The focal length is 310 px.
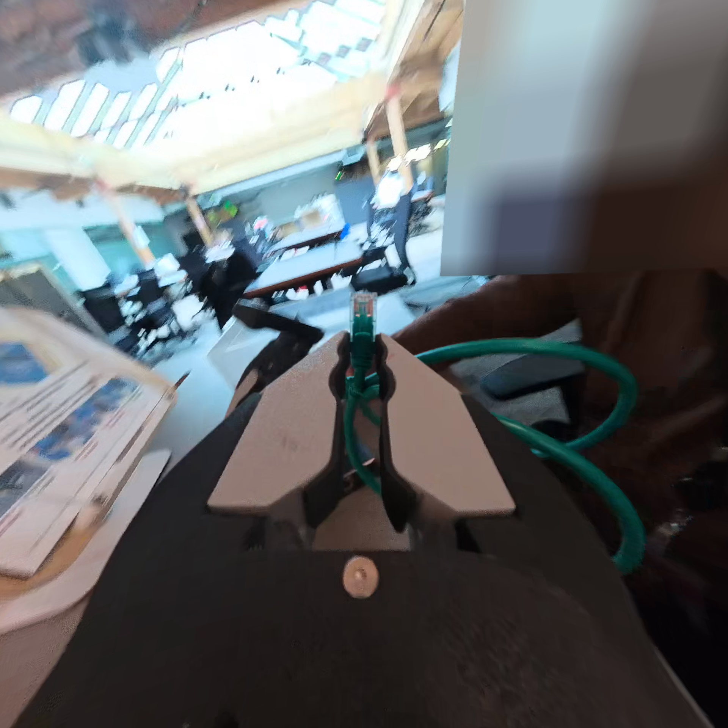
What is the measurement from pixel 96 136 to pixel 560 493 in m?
7.01

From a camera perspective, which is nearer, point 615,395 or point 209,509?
point 209,509

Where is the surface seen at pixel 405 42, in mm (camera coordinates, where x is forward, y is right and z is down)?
(4325, 583, -4551)

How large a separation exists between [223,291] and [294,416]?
2301mm

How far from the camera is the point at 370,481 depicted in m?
0.19

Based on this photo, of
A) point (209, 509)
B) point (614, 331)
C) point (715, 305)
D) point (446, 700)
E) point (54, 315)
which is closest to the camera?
point (446, 700)

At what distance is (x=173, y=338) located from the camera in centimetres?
403.4

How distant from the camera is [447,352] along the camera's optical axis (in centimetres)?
14.6

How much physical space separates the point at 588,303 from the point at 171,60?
5610mm

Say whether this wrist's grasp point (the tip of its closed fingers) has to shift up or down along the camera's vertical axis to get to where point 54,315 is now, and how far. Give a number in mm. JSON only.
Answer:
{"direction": "up", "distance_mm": 117}

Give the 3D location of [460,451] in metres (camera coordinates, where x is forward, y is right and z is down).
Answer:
(0.076, 0.024, 0.022)

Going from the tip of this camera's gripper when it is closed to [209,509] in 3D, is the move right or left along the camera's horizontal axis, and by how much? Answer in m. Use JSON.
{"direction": "left", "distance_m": 0.032}

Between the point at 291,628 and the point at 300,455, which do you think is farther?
the point at 300,455

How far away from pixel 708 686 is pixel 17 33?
211.55 inches

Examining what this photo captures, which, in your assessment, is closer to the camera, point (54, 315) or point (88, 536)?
point (88, 536)

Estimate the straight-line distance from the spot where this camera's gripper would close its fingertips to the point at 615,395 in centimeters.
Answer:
35.5

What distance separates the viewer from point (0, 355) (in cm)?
34.2

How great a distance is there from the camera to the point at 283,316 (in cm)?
37.0

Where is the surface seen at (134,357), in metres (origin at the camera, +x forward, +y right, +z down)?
(2.678, -2.016, -0.055)

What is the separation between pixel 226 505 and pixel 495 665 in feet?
0.17

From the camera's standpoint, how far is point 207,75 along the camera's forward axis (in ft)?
13.44

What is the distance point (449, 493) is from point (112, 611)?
0.206ft

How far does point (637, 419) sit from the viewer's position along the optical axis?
0.32 m

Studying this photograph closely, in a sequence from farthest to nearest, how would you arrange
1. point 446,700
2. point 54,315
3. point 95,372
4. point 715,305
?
1. point 54,315
2. point 95,372
3. point 715,305
4. point 446,700

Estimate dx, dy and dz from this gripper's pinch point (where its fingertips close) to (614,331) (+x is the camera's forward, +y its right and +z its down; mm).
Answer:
(192, 283, -21)

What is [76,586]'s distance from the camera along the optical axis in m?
0.32

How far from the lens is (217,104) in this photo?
460.5 cm
